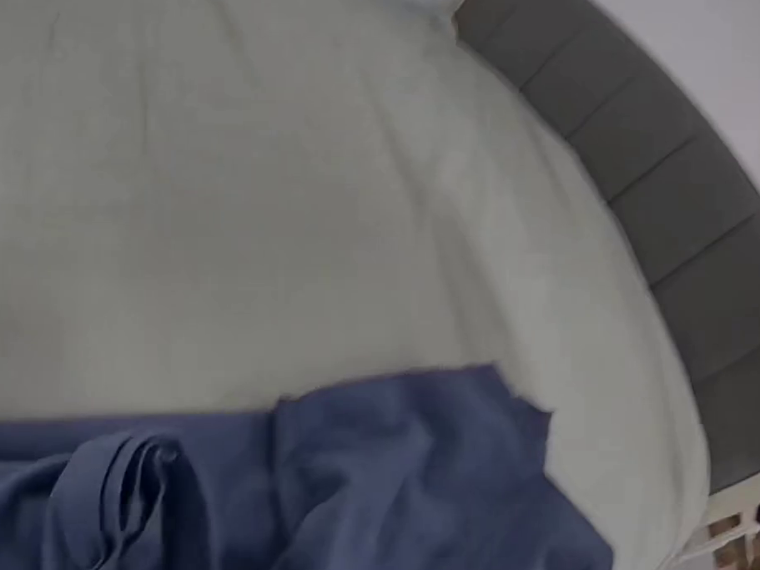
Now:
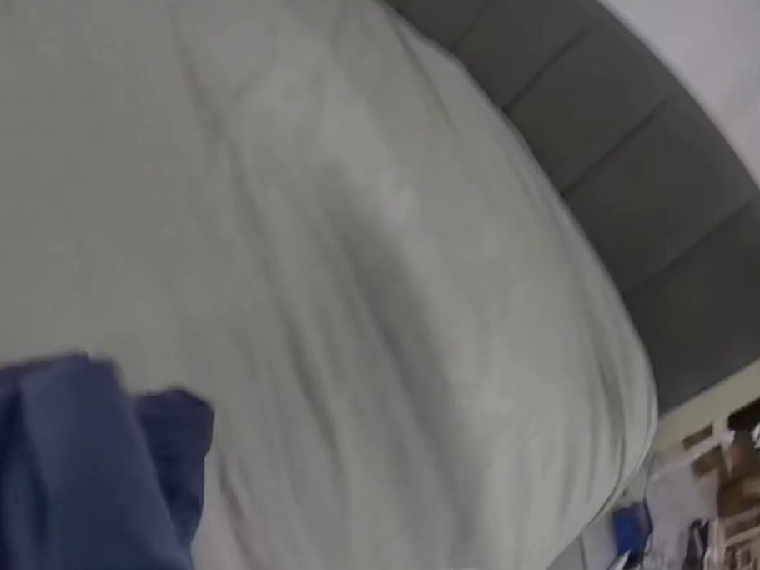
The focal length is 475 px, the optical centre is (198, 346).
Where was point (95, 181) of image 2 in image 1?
[349, 235]
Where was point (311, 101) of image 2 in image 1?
[476, 182]
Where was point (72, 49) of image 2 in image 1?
[303, 96]
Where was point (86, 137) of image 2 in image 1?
[334, 190]
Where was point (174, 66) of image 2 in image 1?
[381, 131]
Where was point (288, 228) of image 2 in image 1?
[475, 301]
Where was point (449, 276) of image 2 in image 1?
[572, 356]
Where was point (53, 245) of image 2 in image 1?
[329, 290]
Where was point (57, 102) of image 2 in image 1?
[306, 149]
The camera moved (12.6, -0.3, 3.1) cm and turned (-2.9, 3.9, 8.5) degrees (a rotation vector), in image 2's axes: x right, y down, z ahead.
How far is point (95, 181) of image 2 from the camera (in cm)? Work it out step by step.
Same point in image 1: (349, 235)
Lens distortion: too large to triangulate
Estimated depth ≈ 26.5 cm
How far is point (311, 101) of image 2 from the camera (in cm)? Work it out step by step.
Same point in image 1: (476, 182)
Lens distortion: too large to triangulate
Estimated depth ≈ 40.3 cm
